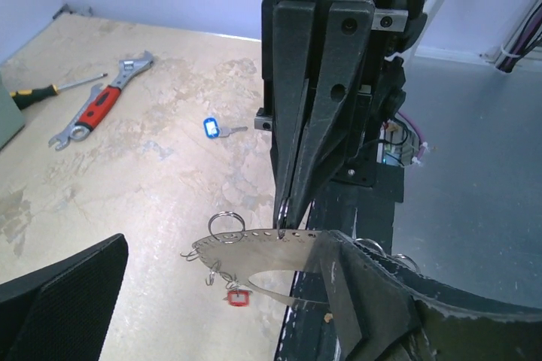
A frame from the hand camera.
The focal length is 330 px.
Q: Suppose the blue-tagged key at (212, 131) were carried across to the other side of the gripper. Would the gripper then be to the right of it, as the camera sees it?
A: no
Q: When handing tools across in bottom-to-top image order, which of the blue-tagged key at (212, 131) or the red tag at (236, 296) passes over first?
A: the red tag
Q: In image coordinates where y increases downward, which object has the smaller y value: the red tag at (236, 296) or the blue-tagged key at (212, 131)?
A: the blue-tagged key
